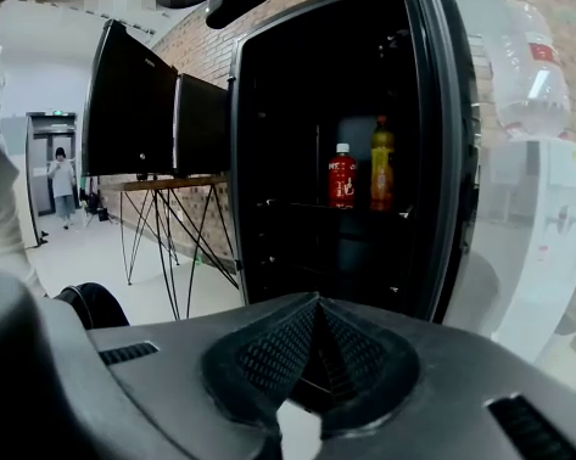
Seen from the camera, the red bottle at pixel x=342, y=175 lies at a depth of 38.1 centimeters.
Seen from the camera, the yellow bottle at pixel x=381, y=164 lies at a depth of 35.3 centimeters.
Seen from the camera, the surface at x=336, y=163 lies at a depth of 38.1 centimeters.
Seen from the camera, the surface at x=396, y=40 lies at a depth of 15.7 centimeters.
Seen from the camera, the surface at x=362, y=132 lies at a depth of 42.7 centimeters.
